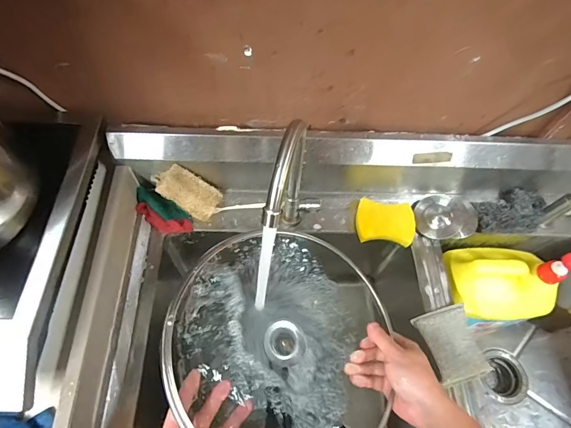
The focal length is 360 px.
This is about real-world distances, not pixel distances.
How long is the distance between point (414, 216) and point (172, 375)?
47.9cm

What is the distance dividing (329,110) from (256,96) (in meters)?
0.122

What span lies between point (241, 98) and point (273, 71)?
3.10 inches

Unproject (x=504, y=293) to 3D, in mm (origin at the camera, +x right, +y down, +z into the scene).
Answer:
(393, 142, 652)

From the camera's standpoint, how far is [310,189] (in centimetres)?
70.6

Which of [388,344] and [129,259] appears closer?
[388,344]

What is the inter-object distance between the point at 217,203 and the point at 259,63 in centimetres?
25.4

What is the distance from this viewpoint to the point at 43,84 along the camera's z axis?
0.553 meters

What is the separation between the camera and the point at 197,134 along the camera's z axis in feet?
1.915

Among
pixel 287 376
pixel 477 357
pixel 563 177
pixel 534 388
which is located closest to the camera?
pixel 287 376

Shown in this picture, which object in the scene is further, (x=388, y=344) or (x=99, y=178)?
(x=99, y=178)

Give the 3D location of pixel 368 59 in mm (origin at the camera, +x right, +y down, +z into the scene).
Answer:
(119, -222, 521)

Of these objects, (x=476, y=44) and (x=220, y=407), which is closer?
(x=220, y=407)

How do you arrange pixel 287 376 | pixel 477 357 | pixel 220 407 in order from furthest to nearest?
1. pixel 477 357
2. pixel 287 376
3. pixel 220 407

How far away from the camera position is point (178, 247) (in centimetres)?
71.0

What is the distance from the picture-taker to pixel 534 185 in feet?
2.240

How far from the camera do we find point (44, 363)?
1.592ft

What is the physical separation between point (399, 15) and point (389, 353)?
44.0cm

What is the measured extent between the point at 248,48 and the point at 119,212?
12.83 inches

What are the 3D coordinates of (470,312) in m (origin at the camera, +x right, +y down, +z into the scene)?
(0.359, 0.192, 0.706)

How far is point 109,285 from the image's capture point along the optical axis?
547 mm

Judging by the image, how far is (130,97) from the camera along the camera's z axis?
57.6cm

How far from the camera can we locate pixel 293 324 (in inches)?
19.76
